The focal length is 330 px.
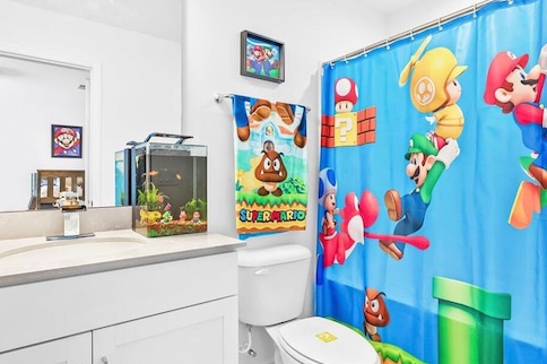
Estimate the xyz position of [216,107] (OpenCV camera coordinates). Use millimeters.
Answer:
(-307, -395, 1742)

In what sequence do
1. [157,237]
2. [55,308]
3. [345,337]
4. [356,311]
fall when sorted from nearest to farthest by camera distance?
[55,308], [157,237], [345,337], [356,311]

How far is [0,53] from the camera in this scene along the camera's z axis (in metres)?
1.21

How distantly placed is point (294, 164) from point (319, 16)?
1.03 meters

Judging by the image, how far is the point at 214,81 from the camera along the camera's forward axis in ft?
5.70

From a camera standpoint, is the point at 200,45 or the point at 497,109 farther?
the point at 200,45

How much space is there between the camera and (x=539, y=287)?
1.24m

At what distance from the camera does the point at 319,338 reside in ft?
4.89

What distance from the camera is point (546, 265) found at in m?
1.21

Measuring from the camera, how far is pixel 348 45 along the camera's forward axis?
7.70 feet

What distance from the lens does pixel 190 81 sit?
5.43ft

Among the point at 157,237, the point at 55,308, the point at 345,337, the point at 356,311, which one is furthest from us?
the point at 356,311

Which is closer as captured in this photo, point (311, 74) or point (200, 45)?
point (200, 45)

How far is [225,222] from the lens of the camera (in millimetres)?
1770

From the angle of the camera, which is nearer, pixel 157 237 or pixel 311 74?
pixel 157 237

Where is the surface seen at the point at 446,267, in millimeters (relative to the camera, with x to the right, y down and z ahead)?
(783, 386, 1510)

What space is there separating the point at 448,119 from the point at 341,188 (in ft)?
2.29

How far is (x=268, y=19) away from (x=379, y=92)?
776mm

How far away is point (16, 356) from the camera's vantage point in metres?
0.77

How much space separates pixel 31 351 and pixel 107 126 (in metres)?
0.94

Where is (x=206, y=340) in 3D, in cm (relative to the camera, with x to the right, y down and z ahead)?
(-23, 54, 111)

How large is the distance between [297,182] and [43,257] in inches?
51.6

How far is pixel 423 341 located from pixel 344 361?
51cm
